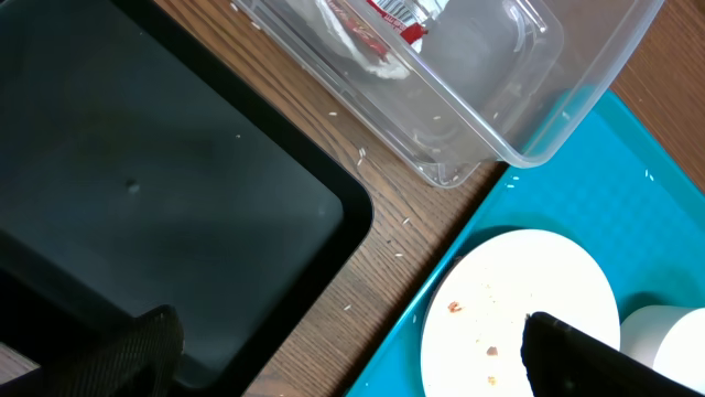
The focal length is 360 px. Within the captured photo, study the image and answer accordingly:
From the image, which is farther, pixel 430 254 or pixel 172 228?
pixel 430 254

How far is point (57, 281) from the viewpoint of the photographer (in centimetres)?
22.0

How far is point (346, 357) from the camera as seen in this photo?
270 millimetres

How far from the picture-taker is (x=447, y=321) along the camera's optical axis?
0.923 ft

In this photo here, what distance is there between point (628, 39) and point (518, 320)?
0.711 ft

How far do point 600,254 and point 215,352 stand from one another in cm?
34.3

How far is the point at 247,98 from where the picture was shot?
24.3cm

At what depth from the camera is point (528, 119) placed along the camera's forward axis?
304 mm

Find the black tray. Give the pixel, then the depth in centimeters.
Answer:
(164,189), 23.7 centimeters

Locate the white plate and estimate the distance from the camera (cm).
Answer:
(529, 298), 30.1 cm

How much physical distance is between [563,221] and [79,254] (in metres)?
0.376

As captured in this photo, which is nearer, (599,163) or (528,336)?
(528,336)

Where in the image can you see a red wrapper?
[386,17]

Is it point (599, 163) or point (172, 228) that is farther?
point (599, 163)

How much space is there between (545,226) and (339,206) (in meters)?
0.189

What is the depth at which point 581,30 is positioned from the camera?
289 millimetres

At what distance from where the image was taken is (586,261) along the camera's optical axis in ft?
0.987

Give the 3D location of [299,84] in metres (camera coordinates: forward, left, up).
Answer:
(0.262, 0.040, 0.084)

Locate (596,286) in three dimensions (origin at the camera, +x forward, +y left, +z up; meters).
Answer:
(0.304, -0.208, -0.074)

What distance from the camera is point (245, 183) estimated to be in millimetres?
250
